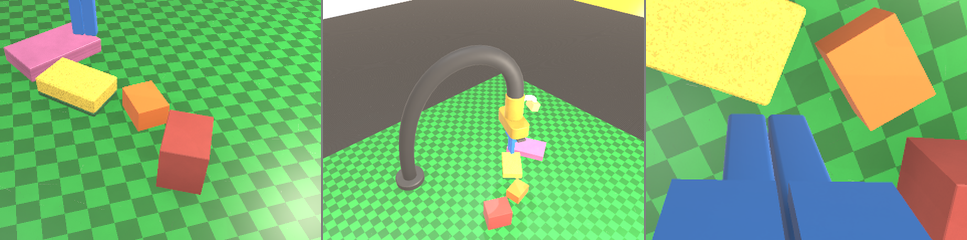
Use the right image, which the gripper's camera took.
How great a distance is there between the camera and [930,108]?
0.291 meters

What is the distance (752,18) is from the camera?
21.3 centimetres

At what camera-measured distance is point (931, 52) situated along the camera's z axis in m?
0.275

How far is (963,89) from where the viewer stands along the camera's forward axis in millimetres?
290
